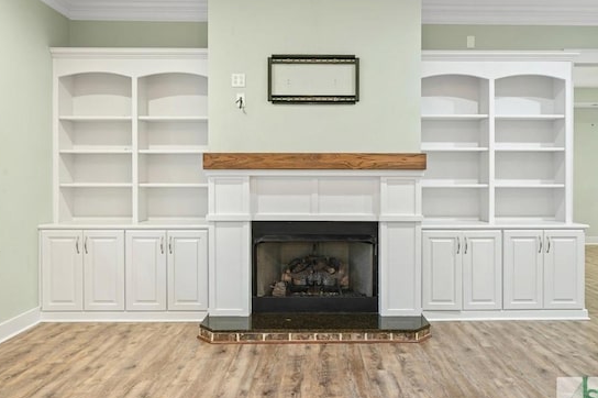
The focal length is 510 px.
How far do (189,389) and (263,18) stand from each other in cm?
287

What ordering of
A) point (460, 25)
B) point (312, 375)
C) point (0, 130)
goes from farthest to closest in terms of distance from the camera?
point (460, 25)
point (0, 130)
point (312, 375)

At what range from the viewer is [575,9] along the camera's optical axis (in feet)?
15.3

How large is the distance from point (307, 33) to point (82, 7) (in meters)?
2.19

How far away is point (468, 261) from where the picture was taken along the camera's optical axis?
14.3 feet

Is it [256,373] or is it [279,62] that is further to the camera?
[279,62]

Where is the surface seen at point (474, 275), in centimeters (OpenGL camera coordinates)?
(152, -66, -436)

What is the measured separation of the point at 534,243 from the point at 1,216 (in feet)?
14.2

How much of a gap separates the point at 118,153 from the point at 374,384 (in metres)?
3.17

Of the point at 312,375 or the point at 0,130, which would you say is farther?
the point at 0,130

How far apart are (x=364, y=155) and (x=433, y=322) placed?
5.09ft

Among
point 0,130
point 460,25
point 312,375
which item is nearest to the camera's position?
point 312,375

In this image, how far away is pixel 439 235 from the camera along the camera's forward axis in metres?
4.34

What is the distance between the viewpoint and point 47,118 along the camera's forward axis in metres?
4.52

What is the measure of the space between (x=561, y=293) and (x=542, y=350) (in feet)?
3.35

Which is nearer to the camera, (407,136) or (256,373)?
(256,373)

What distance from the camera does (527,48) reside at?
4734 mm

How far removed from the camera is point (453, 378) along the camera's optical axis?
121 inches

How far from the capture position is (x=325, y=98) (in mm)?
4153

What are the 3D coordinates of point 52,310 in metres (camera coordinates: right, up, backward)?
(-2.10, -0.95, -4.42)

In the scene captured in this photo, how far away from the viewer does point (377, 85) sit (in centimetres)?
416

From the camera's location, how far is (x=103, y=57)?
453 centimetres

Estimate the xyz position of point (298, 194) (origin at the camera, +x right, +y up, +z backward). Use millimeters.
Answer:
(-3, 41, -4194)
